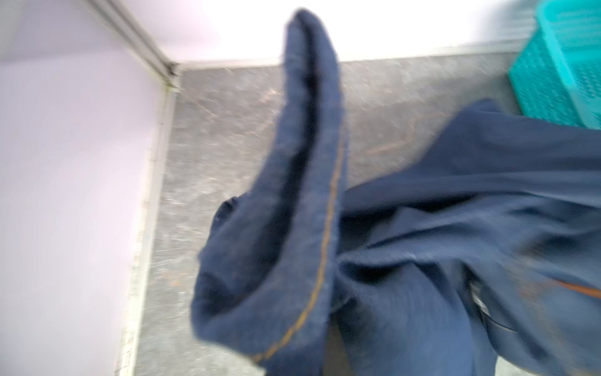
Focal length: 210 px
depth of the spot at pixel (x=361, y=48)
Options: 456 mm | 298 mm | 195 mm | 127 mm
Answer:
456 mm
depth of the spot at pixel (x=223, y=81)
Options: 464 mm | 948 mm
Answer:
464 mm
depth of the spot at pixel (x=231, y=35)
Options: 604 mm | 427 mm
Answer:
427 mm
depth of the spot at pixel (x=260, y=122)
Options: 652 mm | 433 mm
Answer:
433 mm
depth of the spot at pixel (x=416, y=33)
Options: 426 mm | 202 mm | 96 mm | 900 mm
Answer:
426 mm
